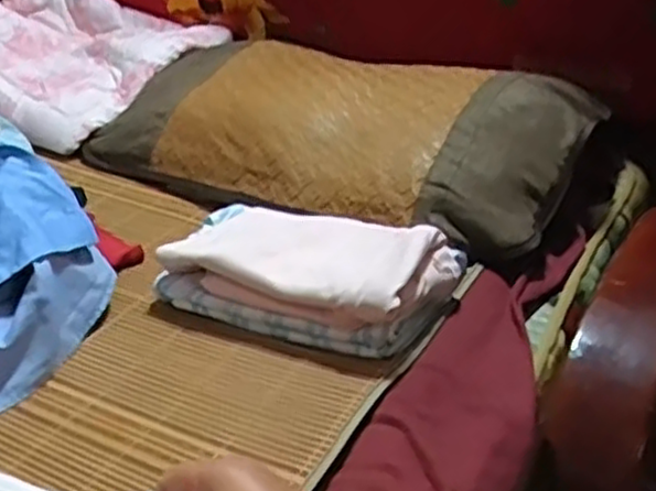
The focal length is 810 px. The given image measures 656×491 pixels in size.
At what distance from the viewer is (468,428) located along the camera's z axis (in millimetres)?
666

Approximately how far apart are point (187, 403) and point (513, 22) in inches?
27.45

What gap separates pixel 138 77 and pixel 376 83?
0.364 meters

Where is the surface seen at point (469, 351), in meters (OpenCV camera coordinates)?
(0.128, 0.096, 0.733)

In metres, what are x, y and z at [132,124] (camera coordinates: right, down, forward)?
(-0.267, -0.165, 1.108)

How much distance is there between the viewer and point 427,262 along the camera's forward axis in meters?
0.767

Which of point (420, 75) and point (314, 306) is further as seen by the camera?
point (420, 75)

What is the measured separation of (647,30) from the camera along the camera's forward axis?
1.013 meters

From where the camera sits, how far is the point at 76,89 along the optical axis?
1202mm

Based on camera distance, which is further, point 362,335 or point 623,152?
point 623,152

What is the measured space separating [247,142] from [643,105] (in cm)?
53.4

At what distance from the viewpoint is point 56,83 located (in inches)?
48.12

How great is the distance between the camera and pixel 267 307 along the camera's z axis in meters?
0.756

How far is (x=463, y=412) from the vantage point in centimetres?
67.9

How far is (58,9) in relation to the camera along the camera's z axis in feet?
4.551

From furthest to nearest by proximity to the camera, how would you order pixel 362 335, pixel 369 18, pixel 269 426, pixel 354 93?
pixel 369 18
pixel 354 93
pixel 362 335
pixel 269 426

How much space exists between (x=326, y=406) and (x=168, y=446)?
131mm

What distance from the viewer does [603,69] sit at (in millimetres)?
1072

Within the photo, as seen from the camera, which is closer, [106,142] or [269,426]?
[269,426]

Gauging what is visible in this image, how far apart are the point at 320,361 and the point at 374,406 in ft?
0.264

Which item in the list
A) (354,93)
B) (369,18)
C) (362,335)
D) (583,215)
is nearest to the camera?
(362,335)

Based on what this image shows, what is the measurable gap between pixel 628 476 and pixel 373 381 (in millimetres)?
214

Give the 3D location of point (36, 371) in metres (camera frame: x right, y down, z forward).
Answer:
(-0.257, 0.111, 0.714)
